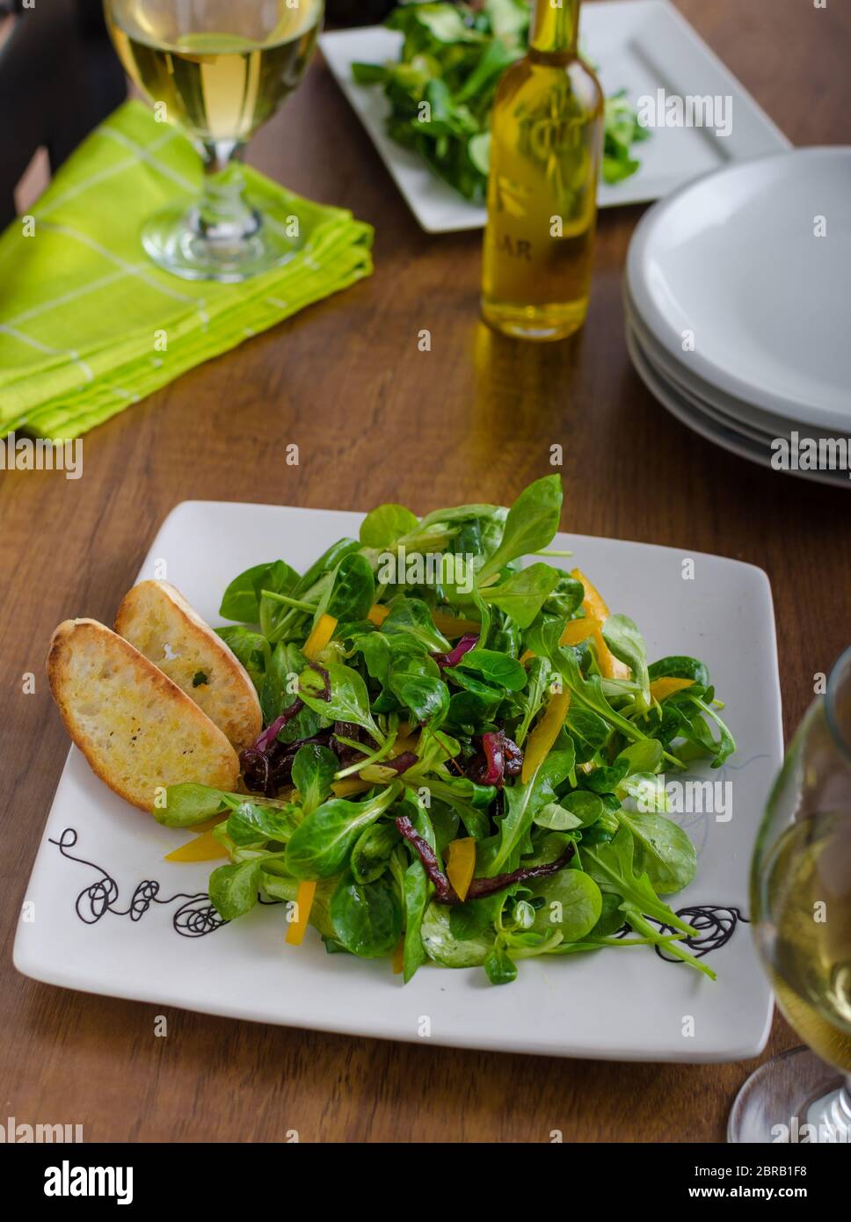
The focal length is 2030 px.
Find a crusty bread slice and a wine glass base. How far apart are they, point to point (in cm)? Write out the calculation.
Crusty bread slice: pixel (134, 717), depth: about 71.8 cm
Wine glass base: pixel (214, 248), depth: about 102.3 cm
Offset across the image: about 22.1 cm
Depth offset = 102.3 - 71.8 = 30.5 cm
Distance = sqrt(offset across the image^2 + depth offset^2) = sqrt(22.1^2 + 30.5^2) = 37.7 cm
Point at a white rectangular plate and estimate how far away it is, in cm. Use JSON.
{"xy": [437, 996], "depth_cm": 65.2}
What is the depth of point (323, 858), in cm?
65.8
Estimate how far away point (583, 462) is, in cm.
92.9
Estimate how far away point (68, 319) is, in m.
0.967
